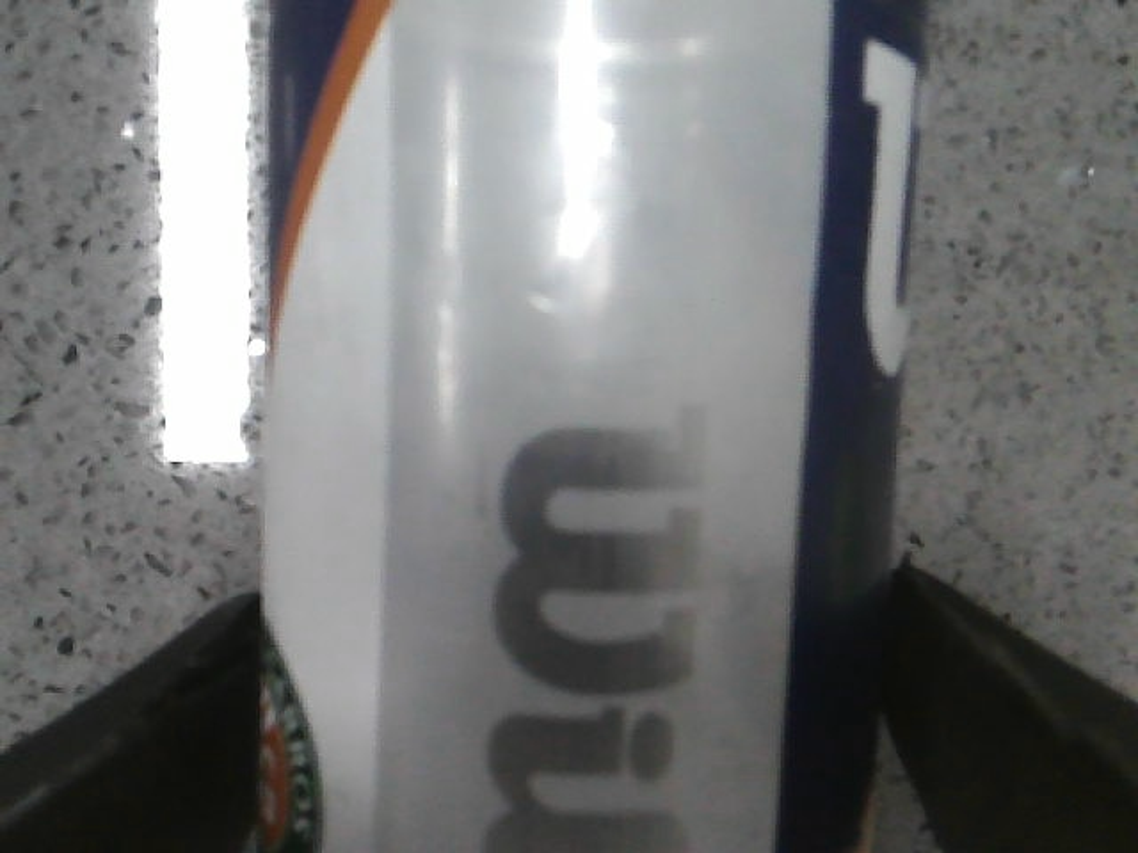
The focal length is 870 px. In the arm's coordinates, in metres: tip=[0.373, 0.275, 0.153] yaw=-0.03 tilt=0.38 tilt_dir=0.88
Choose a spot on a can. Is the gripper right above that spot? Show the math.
Can: pixel (591, 324)
Going straight down, the gripper lands at: (586, 646)
Error right in the image ≈ -0.009 m
Error up in the image ≈ 0.042 m
Image right, in the arm's axes = (cos(yaw), sin(yaw)) = (cos(-0.03), sin(-0.03)) = (1.000, -0.030)
Image up, in the arm's axes = (-sin(yaw), cos(yaw)) = (0.030, 1.000)
Move = error right × image right + error up × image up = -0.009 × (1.000, -0.030) + 0.042 × (0.030, 1.000) = (-0.008, 0.042) m
Target = tip + move = (0.373, 0.275) + (-0.008, 0.042) = (0.365, 0.317) m
Length of the move = √((-0.008)² + 0.042²) = 0.043 m
Lined up (within 0.02 m)? 0.043 ≥ 0.02, so no
